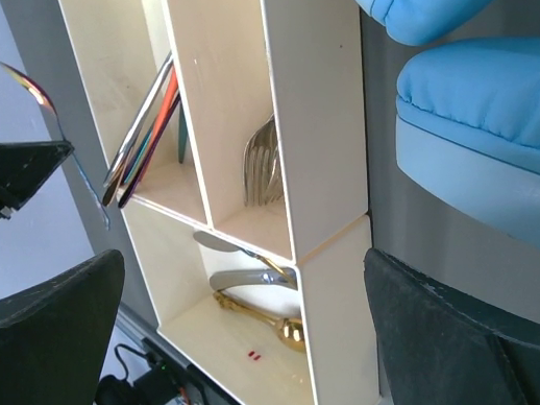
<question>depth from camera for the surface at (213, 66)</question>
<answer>Roughly 0.238 metres from the viewpoint.</answer>
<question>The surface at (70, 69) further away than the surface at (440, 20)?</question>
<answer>Yes</answer>
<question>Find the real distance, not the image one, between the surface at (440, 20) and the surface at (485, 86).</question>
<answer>0.029 metres or so.</answer>
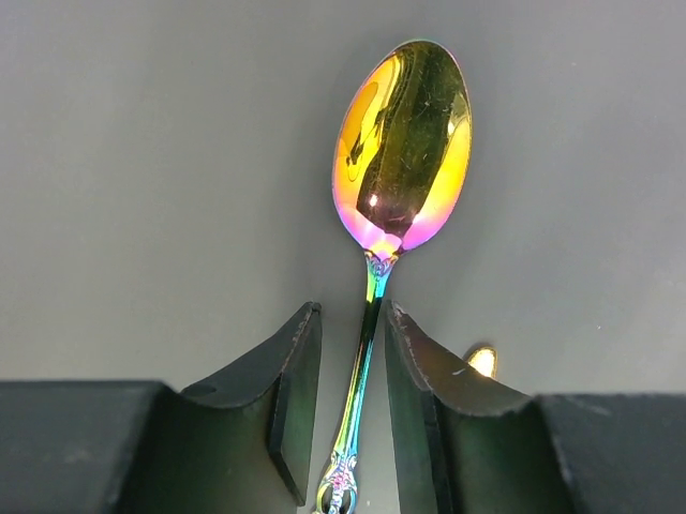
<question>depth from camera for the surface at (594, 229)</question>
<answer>Roughly 0.148 metres from the viewpoint.</answer>
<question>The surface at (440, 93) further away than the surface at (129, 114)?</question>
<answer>No</answer>
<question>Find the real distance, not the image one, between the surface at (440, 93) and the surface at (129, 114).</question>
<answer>0.108 metres or so.</answer>
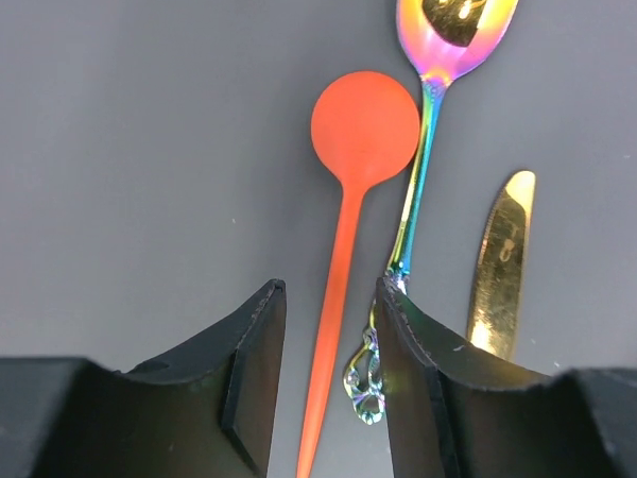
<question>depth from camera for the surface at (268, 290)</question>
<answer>Roughly 0.130 metres from the viewpoint.</answer>
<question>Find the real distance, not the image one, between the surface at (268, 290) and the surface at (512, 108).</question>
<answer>0.119 metres or so.</answer>
